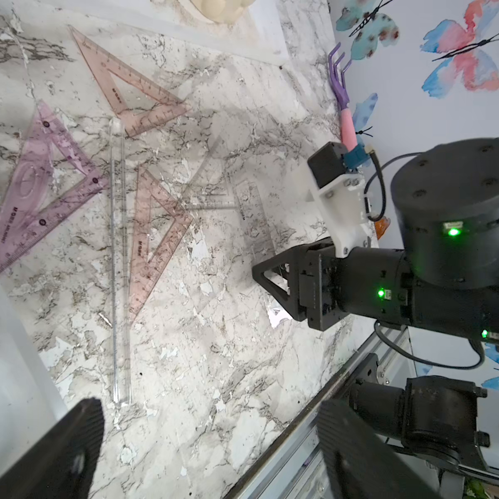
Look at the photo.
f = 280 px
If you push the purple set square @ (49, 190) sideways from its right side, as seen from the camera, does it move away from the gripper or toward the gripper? away from the gripper
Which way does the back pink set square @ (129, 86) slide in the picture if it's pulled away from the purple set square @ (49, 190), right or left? right
